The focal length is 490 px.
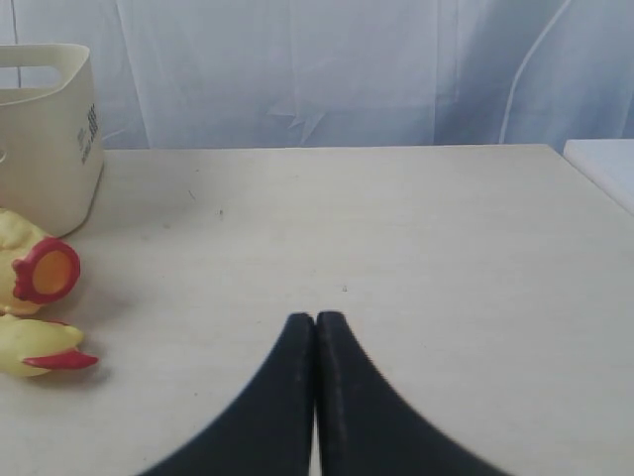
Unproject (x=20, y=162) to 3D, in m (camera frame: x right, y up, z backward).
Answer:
(-0.268, 0.051, -0.449)

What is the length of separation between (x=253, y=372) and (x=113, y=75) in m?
0.583

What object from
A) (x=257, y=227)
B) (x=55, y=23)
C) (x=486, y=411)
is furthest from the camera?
(x=55, y=23)

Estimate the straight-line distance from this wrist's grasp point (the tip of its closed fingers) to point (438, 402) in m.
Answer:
0.237

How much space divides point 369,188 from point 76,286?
32.1 centimetres

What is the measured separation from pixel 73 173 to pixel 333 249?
277 millimetres

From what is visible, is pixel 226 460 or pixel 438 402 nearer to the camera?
pixel 226 460

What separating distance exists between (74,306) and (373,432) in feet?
1.293

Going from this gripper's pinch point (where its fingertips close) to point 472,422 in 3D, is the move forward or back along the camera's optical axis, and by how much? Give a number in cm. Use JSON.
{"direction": "forward", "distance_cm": 19.2}

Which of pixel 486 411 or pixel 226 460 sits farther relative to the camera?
pixel 486 411

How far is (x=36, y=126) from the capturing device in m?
0.442

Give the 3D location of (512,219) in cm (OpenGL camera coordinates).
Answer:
(20.8, -0.2, -51.6)

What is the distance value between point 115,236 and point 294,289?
200mm

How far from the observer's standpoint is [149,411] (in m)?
0.319

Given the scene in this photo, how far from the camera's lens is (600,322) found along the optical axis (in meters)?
0.388

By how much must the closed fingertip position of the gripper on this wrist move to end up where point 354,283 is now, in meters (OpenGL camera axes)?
(0.033, -0.024, -0.307)

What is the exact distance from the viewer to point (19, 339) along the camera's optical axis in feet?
1.083

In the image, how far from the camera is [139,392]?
33.1cm

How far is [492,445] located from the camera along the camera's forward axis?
0.981 feet

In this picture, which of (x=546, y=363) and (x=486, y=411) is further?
(x=546, y=363)

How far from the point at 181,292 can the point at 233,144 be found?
425 millimetres

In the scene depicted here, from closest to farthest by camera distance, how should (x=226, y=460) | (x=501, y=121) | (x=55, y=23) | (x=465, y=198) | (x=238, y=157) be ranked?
(x=226, y=460) < (x=465, y=198) < (x=238, y=157) < (x=55, y=23) < (x=501, y=121)

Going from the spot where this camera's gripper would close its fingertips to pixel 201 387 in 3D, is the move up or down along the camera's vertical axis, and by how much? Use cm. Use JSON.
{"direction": "down", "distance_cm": 8.2}

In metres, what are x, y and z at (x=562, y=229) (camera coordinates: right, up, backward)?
(0.251, -0.012, -0.499)

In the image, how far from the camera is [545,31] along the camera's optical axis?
734mm

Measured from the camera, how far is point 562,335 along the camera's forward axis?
37.6cm

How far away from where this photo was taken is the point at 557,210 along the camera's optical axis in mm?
531
